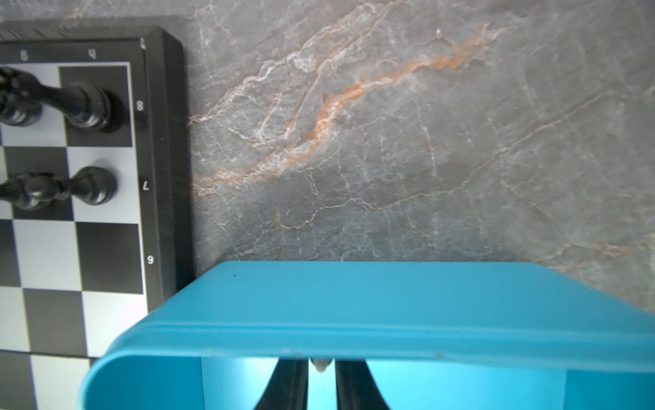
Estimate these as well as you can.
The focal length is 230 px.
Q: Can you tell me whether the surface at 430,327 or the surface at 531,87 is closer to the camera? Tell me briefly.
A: The closer one is the surface at 430,327.
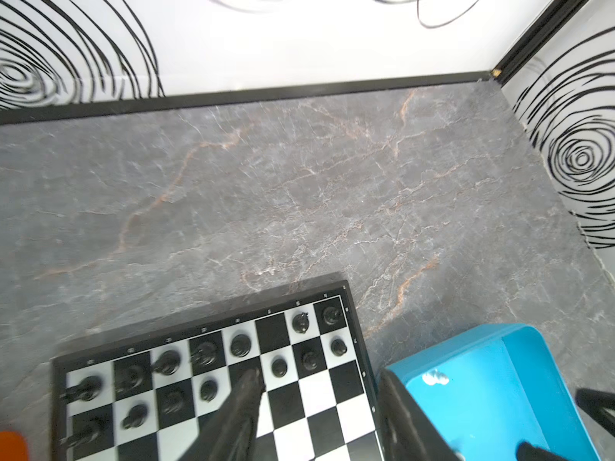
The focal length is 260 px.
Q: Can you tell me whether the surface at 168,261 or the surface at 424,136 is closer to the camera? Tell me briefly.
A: The closer one is the surface at 168,261.
